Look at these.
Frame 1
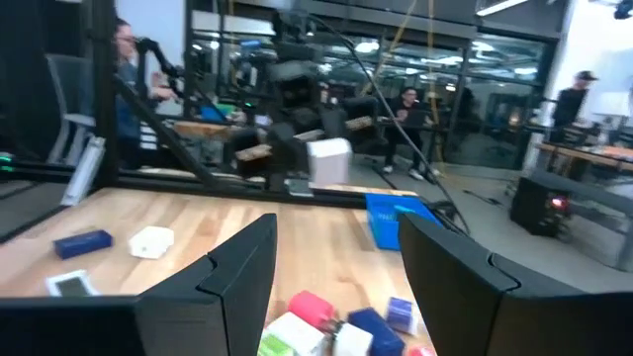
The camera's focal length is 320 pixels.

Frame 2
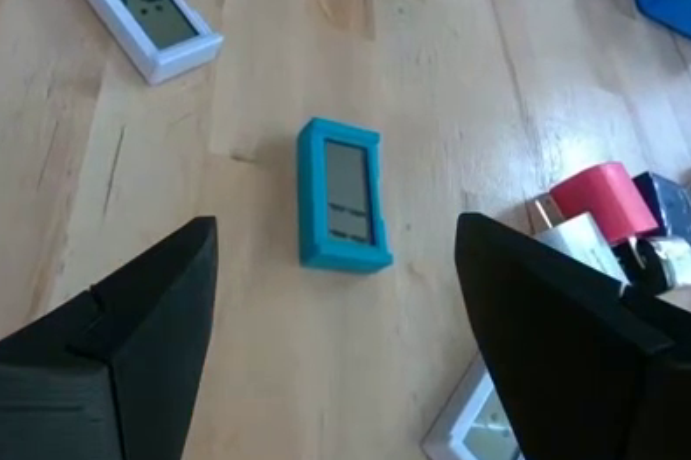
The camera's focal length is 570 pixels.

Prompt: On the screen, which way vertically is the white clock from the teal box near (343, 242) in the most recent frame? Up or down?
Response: up

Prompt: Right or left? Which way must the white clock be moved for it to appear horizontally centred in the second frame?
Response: right

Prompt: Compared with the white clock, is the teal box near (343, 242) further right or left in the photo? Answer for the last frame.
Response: right

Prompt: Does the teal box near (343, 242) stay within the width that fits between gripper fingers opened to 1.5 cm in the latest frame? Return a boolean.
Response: False

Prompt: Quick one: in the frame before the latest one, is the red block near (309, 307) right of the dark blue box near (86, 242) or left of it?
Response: right

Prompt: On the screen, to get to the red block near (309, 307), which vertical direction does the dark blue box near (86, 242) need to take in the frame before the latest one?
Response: down

